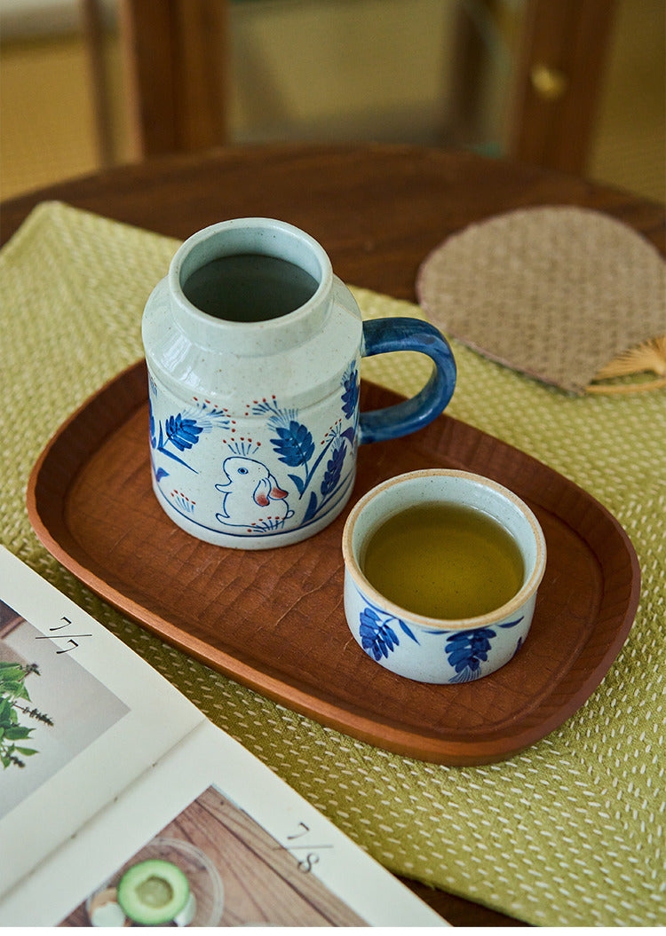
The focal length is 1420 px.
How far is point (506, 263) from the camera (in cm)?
77.7
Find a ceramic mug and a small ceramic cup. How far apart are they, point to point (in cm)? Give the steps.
Ceramic mug: at (266, 384), depth ≈ 55.1 cm
Small ceramic cup: at (433, 633), depth ≈ 54.6 cm
Offset across the image ≈ 11.6 cm
Depth offset = 55.1 − 54.6 = 0.5 cm
Straight-line distance = √(offset across the image² + depth offset²) = √(11.6² + 0.5²) = 11.6 cm
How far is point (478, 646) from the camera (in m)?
0.556
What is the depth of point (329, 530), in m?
0.635
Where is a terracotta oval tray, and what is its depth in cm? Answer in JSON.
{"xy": [304, 585], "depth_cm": 61.4}
